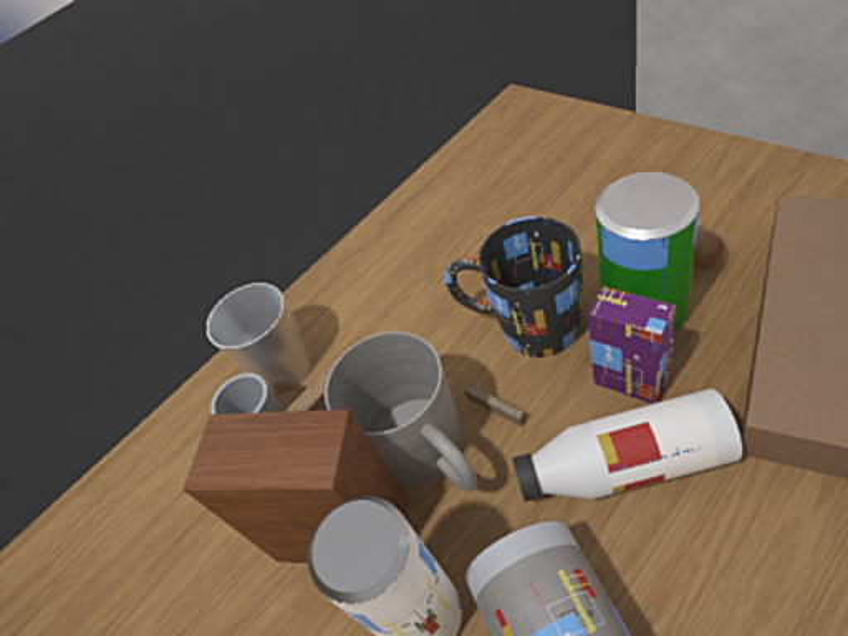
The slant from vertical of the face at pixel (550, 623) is 87°.
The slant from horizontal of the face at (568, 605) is 19°.
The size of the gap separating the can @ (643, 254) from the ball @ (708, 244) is 2.2 cm.
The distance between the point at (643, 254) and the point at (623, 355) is 7.0 cm.
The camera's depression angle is 48°.
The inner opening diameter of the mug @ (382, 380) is 7.9 cm.
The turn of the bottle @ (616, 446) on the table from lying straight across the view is 9°.
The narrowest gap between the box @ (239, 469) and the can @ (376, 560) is 1.0 cm.
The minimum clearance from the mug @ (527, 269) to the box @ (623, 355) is 2.4 cm.
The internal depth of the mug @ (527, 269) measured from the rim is 8.6 cm.
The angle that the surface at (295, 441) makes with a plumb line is 90°.
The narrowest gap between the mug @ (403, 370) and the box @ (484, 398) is 1.6 cm.
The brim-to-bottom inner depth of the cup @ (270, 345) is 7.4 cm.
